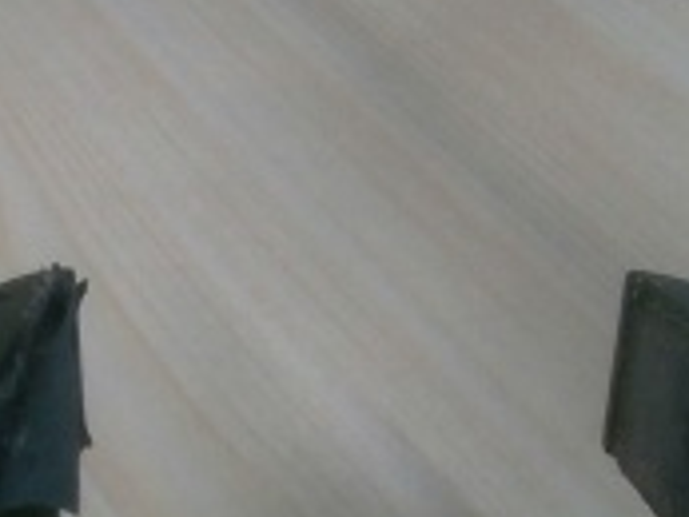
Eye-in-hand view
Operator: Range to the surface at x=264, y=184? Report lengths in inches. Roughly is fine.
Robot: 6 inches
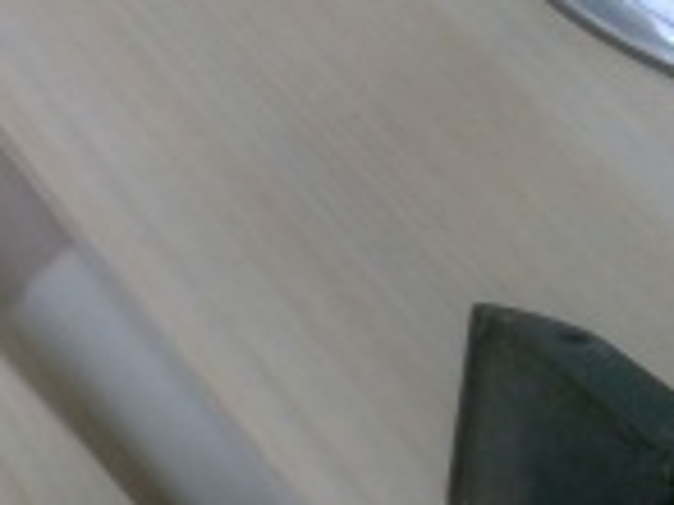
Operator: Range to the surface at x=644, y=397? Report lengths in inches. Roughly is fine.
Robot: 3 inches
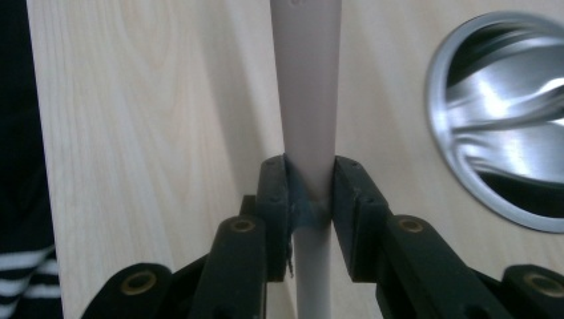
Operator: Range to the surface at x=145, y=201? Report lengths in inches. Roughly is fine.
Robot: 6 inches
